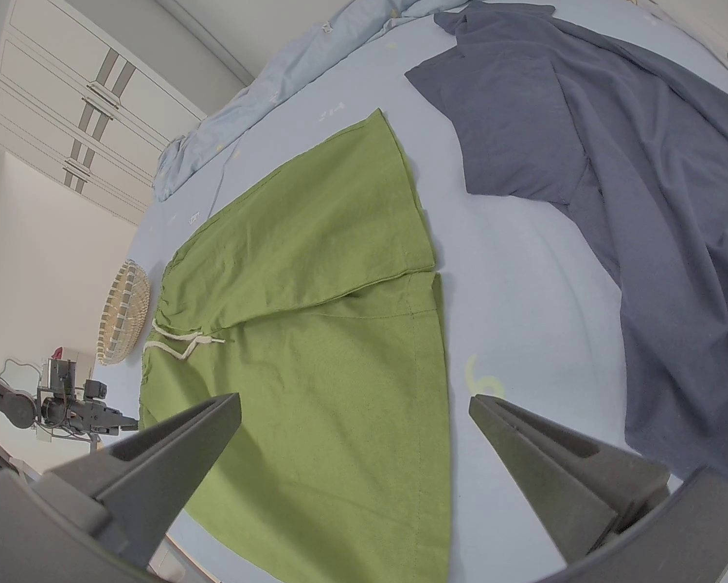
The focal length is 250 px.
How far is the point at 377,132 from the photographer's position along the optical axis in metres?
0.285

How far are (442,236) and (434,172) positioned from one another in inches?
2.93

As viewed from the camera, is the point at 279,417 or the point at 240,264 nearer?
the point at 279,417

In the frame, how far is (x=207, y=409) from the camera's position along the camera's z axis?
7.1 cm

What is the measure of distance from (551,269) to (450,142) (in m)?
0.164

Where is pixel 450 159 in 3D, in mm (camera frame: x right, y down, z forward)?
(86, -128, 223)

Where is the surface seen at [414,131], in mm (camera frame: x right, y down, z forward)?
(61, -185, 260)

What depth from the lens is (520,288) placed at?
0.159 m

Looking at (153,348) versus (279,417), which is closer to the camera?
(279,417)

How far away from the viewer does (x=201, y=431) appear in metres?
0.063

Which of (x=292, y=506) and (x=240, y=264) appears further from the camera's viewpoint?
(x=240, y=264)

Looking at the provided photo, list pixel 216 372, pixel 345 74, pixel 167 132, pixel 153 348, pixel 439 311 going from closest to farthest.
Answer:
pixel 439 311, pixel 216 372, pixel 153 348, pixel 345 74, pixel 167 132

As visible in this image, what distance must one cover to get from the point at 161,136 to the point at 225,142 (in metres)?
0.949

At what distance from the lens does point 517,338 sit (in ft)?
0.492

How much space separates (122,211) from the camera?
1532 mm

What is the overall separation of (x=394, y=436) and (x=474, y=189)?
20.2 centimetres

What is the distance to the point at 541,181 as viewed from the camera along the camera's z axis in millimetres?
163

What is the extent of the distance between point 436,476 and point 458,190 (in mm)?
221

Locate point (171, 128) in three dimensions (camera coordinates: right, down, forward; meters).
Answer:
(-1.051, -0.884, 0.994)

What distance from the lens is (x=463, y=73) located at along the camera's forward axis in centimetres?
24.0

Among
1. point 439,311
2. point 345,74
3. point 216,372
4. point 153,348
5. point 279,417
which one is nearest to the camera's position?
point 439,311

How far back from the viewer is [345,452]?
0.562ft

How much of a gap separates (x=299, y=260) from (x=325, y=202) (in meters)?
0.091
